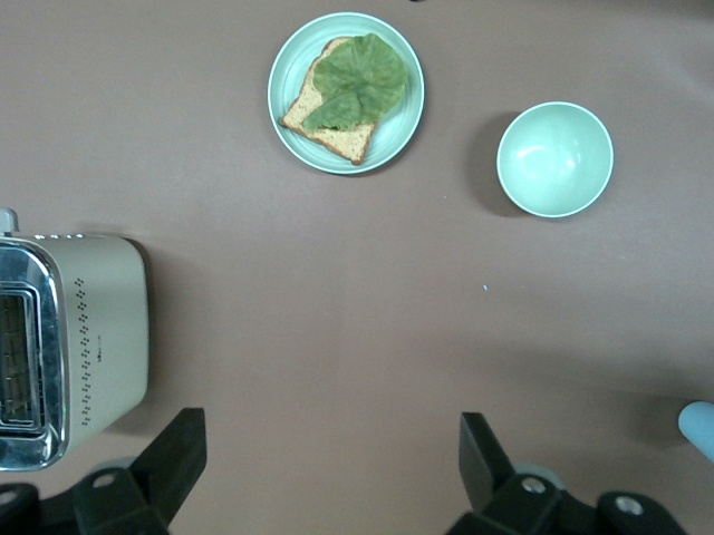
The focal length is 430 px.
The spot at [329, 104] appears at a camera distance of fifty-four centimetres.
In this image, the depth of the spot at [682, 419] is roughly fifty-seven centimetres.
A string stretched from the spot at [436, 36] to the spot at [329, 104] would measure seventeen centimetres.
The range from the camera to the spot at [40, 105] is sixty centimetres.
